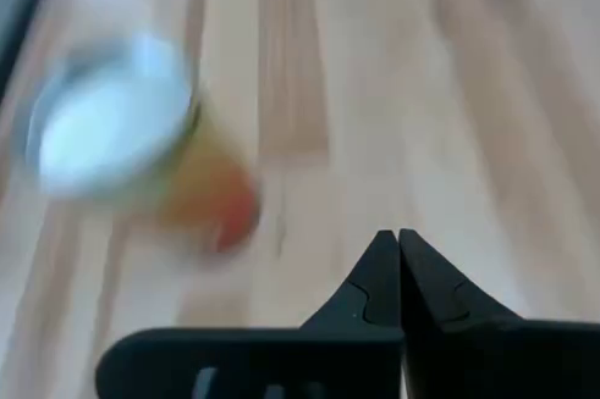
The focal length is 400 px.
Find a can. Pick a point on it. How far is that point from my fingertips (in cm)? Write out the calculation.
Where the fingertips would meet: at (388, 251), depth ≈ 10.9 cm
Can: at (128, 149), depth ≈ 13.3 cm
Forward = object depth - fingertip depth = 13.3 - 10.9 = 2.4 cm
Right of the fingertips ≈ -8.5 cm
Down from the fingertips ≈ -3.0 cm
Distance = sqrt(forward^2 + right^2 + down^2) = sqrt(2.4^2 + (-8.5)^2 + (-3.0)^2) = 9.3 cm
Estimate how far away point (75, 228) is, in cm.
22.8
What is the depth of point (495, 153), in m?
0.233
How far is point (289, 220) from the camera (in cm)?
22.1
